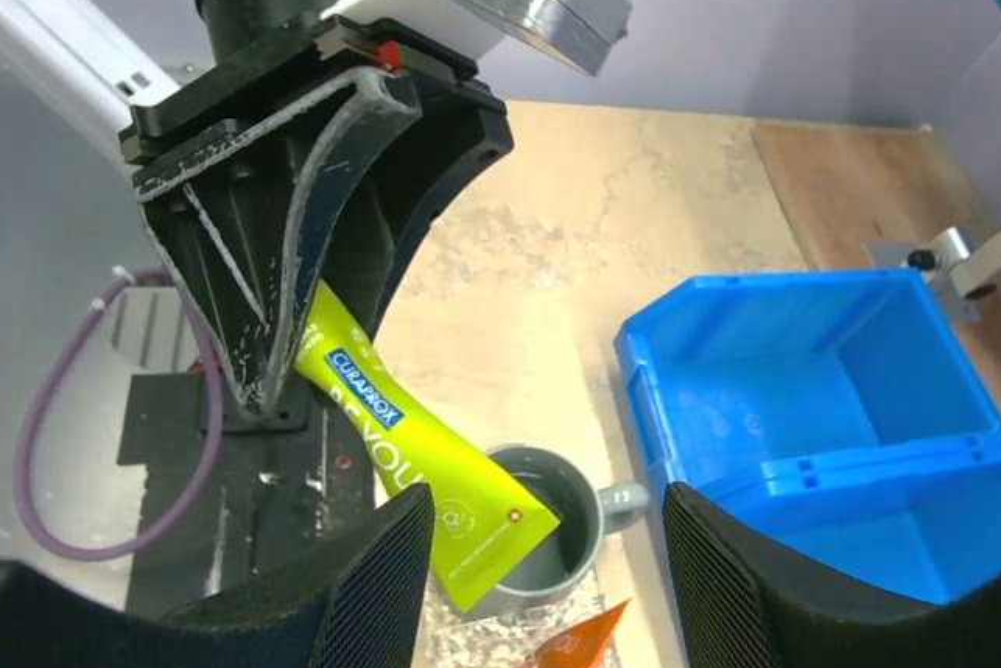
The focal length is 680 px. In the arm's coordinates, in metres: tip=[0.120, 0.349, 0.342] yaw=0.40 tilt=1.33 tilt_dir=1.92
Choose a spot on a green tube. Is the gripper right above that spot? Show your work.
Green tube: at (495, 520)
Spot straight below the gripper: (494, 583)
Error right in the image ≈ -0.002 m
Error up in the image ≈ 0.016 m
Image right, in the arm's axes = (cos(yaw), sin(yaw)) = (cos(0.40), sin(0.40)) = (0.921, 0.389)
Image up, in the arm's axes = (-sin(yaw), cos(yaw)) = (-0.389, 0.921)
Move = error right * image right + error up * image up = -0.002 * (0.921, 0.389) + 0.016 * (-0.389, 0.921) = (-0.008, 0.014) m
New position = tip + move = (0.120, 0.349) + (-0.008, 0.014) = (0.112, 0.363) m
Length of the move = sqrt((-0.008)^2 + 0.014^2) = 0.016 m
Lined up (within 0.02 m)? 0.016 < 0.02, so yes
